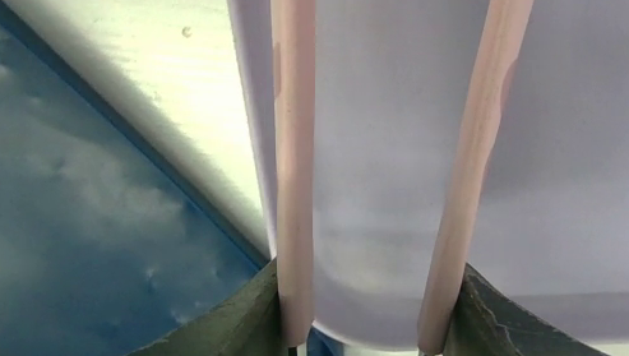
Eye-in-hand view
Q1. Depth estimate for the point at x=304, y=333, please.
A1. 11.8 cm

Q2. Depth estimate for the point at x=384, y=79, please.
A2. 14.8 cm

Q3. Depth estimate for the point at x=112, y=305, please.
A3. 19.1 cm

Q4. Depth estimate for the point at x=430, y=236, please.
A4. 16.6 cm

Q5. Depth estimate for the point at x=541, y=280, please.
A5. 16.7 cm

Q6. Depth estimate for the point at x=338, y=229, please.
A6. 16.9 cm

